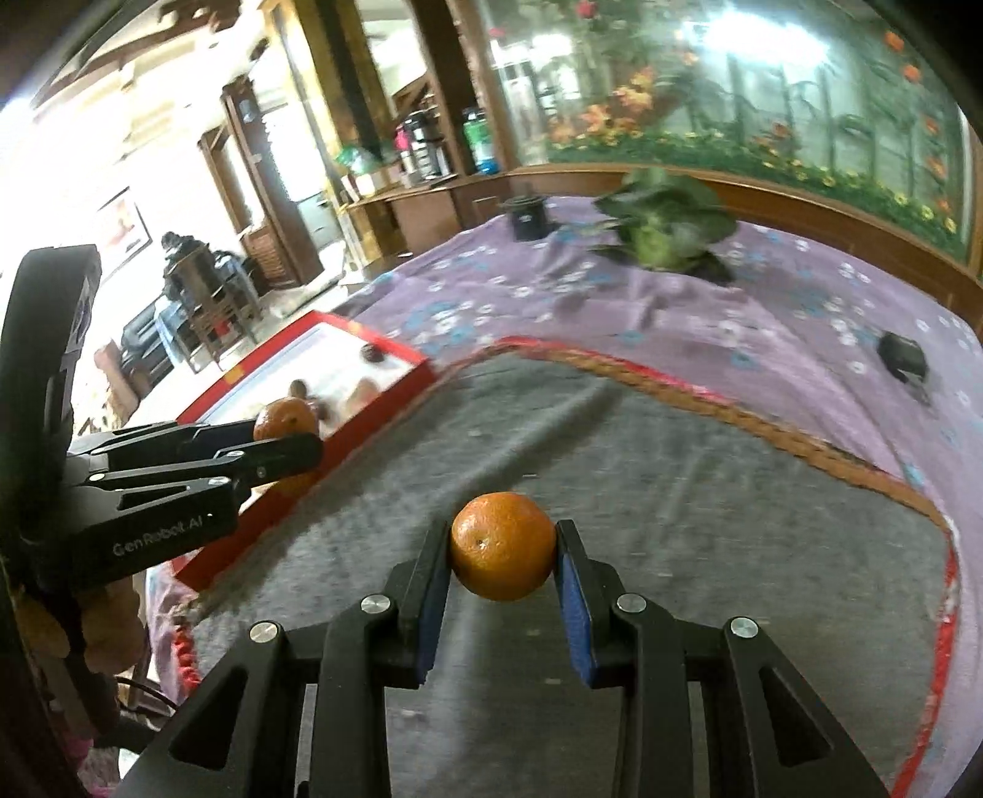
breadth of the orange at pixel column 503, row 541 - 31 millimeters
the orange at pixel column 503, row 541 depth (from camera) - 103 millimeters
